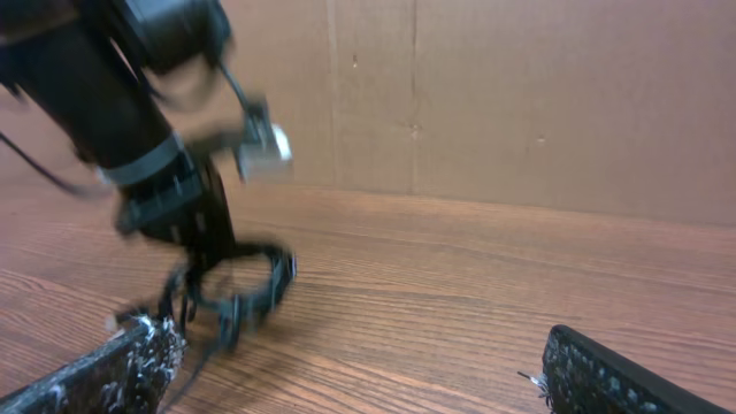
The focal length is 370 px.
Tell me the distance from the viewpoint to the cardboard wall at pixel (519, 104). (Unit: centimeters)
about 54.6cm

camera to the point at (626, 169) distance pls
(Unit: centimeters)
about 52.7cm

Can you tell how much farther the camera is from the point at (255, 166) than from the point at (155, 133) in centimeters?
about 3.9cm

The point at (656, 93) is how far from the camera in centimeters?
about 48.2cm

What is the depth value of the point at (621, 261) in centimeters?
about 44.6cm

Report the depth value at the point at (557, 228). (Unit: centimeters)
about 52.6cm

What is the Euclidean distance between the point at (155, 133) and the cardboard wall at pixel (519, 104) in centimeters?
about 48.3cm

